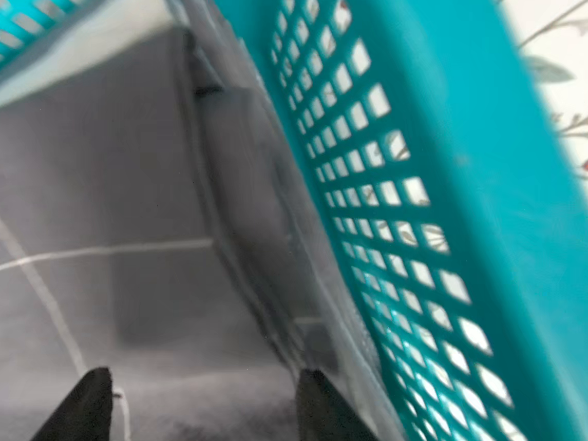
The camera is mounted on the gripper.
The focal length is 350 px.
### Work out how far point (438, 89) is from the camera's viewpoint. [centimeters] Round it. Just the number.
7

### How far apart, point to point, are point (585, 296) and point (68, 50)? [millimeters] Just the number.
133

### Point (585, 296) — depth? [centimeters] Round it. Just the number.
7

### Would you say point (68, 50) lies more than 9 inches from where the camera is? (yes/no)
No

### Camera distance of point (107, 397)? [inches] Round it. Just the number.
3

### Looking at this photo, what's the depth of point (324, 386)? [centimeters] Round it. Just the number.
9

